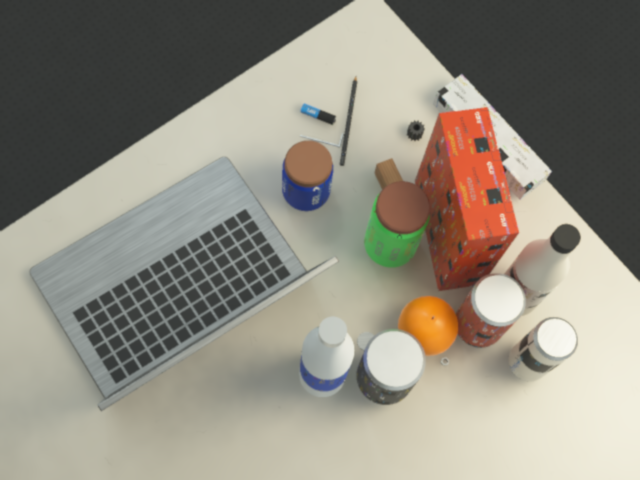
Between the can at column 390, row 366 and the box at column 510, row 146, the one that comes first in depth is the can.
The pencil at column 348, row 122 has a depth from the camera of 133 centimetres.
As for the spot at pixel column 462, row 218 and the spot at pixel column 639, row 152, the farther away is the spot at pixel column 639, row 152.
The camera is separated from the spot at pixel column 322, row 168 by 121 centimetres.
